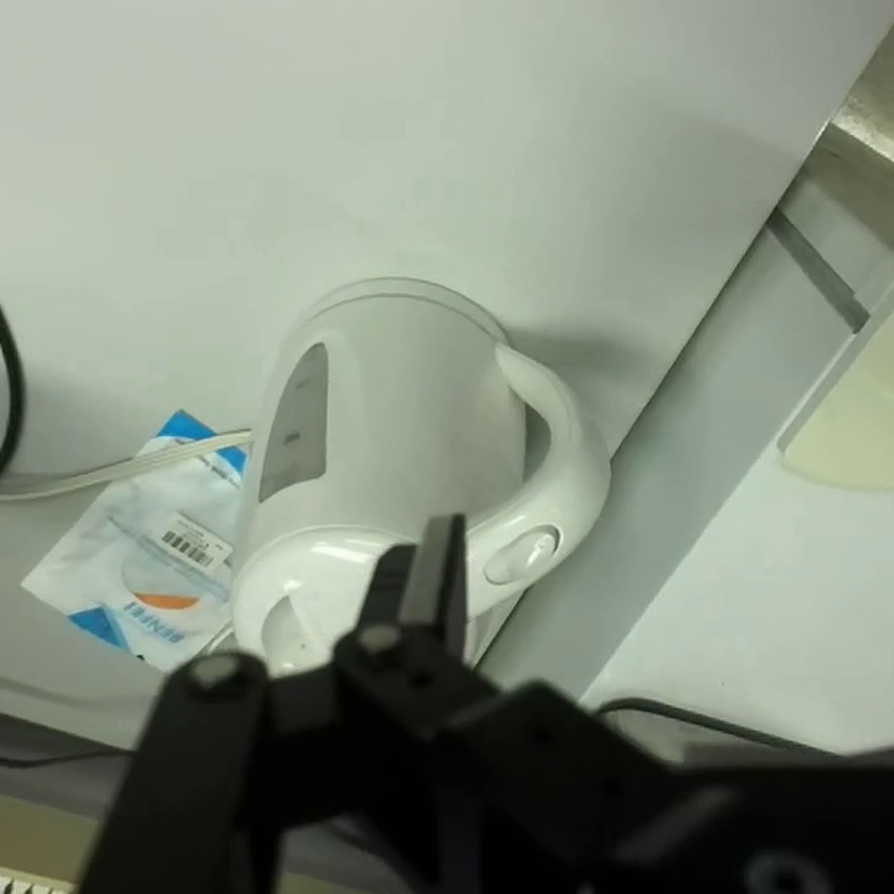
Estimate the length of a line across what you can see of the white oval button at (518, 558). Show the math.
Physical size ≈ 3.6 cm
Edge pixels: (488, 579), (557, 533)
Apparent size = √((557 - 488)² + (579 - 533)²) = 83 px
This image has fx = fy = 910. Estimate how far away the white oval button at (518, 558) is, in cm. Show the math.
Depth = focal length · physical size / apparent size = 910 · 3.6 / 83 = 39.5 cm
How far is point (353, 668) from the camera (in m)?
0.11
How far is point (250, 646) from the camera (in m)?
0.40
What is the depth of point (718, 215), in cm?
54.3
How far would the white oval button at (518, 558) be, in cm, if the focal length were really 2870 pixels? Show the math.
Depth = focal length · physical size / apparent size = 2870 · 3.6 / 83 = 124.5 cm
